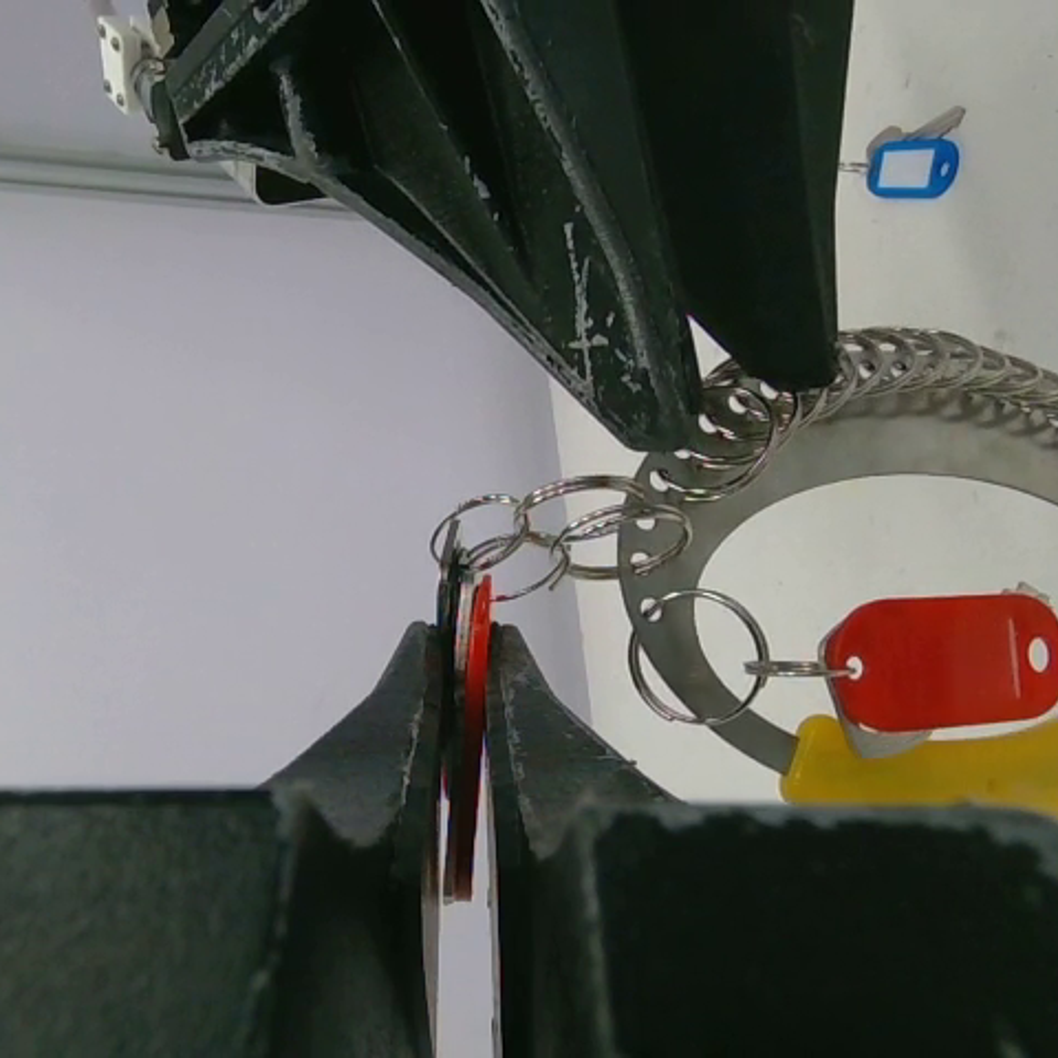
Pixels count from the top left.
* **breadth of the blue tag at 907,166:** 2.3 centimetres.
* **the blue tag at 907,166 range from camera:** 35.5 centimetres.
